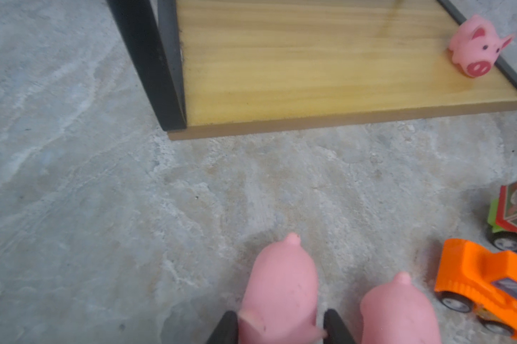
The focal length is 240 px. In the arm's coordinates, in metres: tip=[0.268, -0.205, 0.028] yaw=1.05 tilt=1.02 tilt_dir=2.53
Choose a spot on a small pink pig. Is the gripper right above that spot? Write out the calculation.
Small pink pig: pixel (280, 331)
Where the gripper would land: (279, 322)
Error right in the picture ≈ -0.001 m
Error up in the picture ≈ -0.004 m
Picture right, in the arm's axes = (cos(yaw), sin(yaw)) = (cos(1.05), sin(1.05)) = (0.498, 0.867)
Picture up, in the arm's axes = (-sin(yaw), cos(yaw)) = (-0.867, 0.498)
Move = error right × picture right + error up × picture up = -0.001 × (0.498, 0.867) + (-0.004) × (-0.867, 0.498) = (0.003, -0.003) m
Target = tip + move = (0.268, -0.205) + (0.003, -0.003) = (0.271, -0.208) m
Distance to move = √(0.003² + (-0.003)²) = 0.004 m
Lined up (within 0.02 m)? 0.004 < 0.02, so yes
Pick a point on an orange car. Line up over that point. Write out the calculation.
Orange car: pixel (485, 281)
Where the gripper would land: (279, 322)
Error right in the picture ≈ 0.095 m
Error up in the picture ≈ 0.014 m
Picture right, in the arm's axes = (cos(yaw), sin(yaw)) = (cos(1.05), sin(1.05)) = (0.498, 0.867)
Picture up, in the arm's axes = (-sin(yaw), cos(yaw)) = (-0.867, 0.498)
Move = error right × picture right + error up × picture up = 0.095 × (0.498, 0.867) + 0.014 × (-0.867, 0.498) = (0.035, 0.089) m
Target = tip + move = (0.268, -0.205) + (0.035, 0.089) = (0.303, -0.116) m
Distance to move = √(0.035² + 0.089²) = 0.096 m
Lined up to begin with (within 0.02 m)? 0.096 ≥ 0.02, so no
